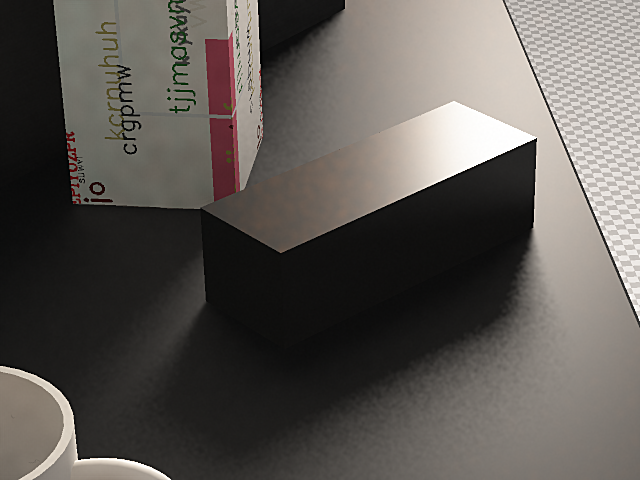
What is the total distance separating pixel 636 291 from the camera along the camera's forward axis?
2213 mm

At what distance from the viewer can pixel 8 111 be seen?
0.863m

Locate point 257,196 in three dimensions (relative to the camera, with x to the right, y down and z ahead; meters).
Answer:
(-0.025, -0.017, 0.770)

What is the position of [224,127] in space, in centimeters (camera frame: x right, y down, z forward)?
(-4.1, -4.8, 82.8)

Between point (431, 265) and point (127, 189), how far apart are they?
0.146 metres

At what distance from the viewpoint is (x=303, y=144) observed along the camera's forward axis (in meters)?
0.904

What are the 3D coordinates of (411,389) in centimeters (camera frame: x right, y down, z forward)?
(3.4, 5.6, 72.5)

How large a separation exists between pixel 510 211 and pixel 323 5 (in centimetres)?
25.3

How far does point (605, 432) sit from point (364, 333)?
0.110 meters

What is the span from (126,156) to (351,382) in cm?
17.3

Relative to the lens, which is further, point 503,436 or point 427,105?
point 427,105

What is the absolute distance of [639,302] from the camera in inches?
86.30

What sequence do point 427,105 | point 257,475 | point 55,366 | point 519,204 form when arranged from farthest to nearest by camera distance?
1. point 427,105
2. point 519,204
3. point 55,366
4. point 257,475

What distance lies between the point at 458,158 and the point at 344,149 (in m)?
0.048

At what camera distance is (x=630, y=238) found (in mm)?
2319

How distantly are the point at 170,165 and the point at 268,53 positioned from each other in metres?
0.171

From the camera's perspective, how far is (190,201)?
84.9 cm

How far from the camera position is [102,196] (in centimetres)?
85.4

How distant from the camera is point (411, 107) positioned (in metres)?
0.936

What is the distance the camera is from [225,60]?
0.813 meters

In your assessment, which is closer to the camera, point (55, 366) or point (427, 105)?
point (55, 366)

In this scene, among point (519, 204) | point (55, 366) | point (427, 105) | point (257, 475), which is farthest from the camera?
point (427, 105)

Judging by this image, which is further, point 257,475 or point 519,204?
point 519,204
